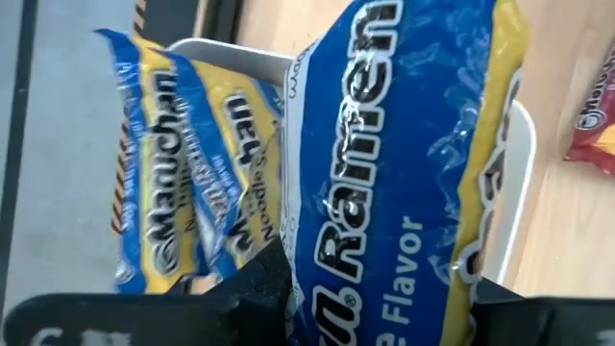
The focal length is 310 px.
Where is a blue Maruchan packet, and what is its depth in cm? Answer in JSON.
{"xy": [400, 87], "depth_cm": 5.2}
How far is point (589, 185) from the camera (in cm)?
21.1
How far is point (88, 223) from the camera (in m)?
1.225
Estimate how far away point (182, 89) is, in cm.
14.9
